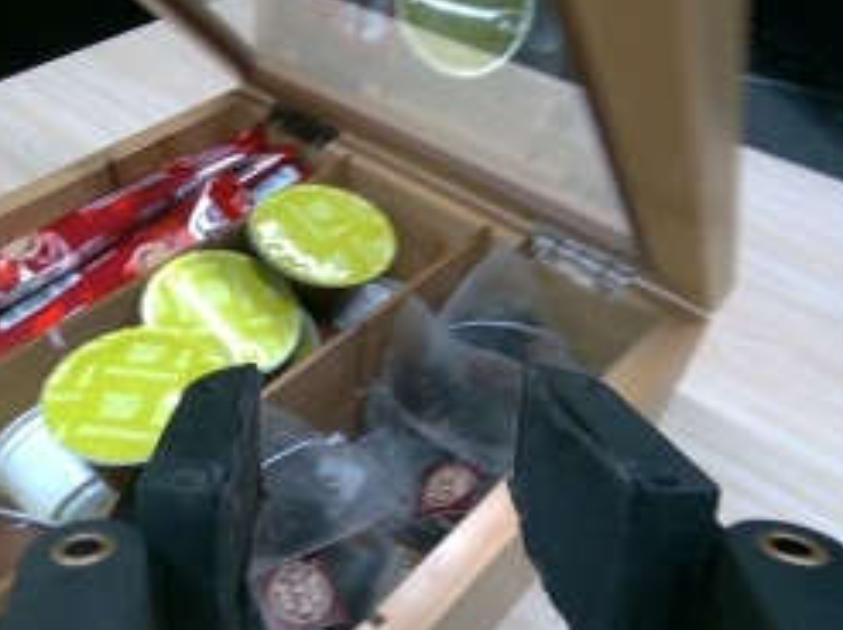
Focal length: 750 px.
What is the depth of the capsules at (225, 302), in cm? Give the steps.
Actual span ~ 5.2 cm
Edge pixels: (157, 274), (299, 332)
Apparent span = sqrt((299 - 157)**2 + (332 - 274)**2) = 153 px
Depth = focal length * actual span / apparent span = 750 * 5.2 / 153 = 25.5 cm
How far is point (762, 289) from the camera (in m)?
0.360
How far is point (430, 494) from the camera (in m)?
0.213
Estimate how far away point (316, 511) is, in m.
0.188
